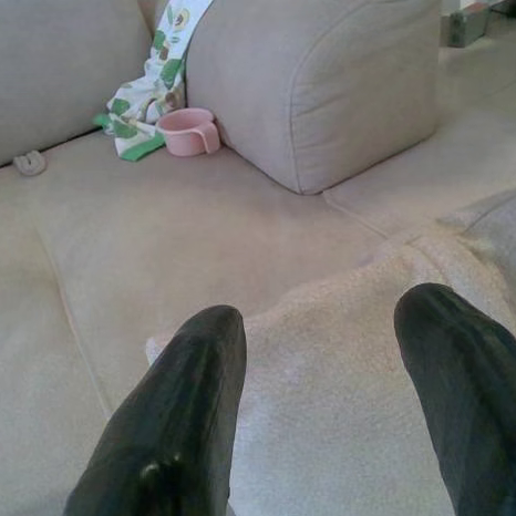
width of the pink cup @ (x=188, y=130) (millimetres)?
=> I'd estimate 67 millimetres.
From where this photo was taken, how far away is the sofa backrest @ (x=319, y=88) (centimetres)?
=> Depth: 42.4 centimetres.
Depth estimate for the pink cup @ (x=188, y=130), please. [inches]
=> About 22.2 inches from the camera.
